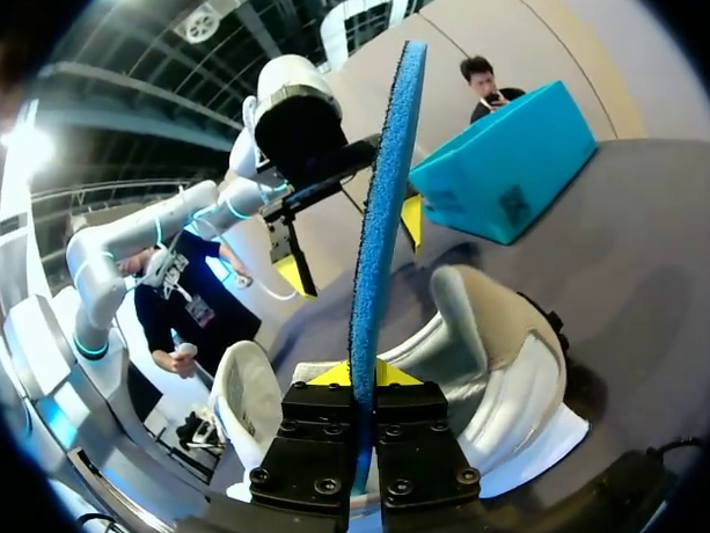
Prompt: Estimate the camera's range to pixel 417,228. Answer in a sentence.
Response: That's 0.17m.

Prompt: Estimate how far from the lens pixel 473,97 is. Tell me briefly.
Response: 1.31m from the camera.

Prompt: Need depth of pixel 352,116 from the camera. Tell me briefly.
Response: 1.50m, roughly.

Prompt: depth from camera for pixel 170,296
Answer in a sentence.
Response: The camera is 0.75m from pixel 170,296.

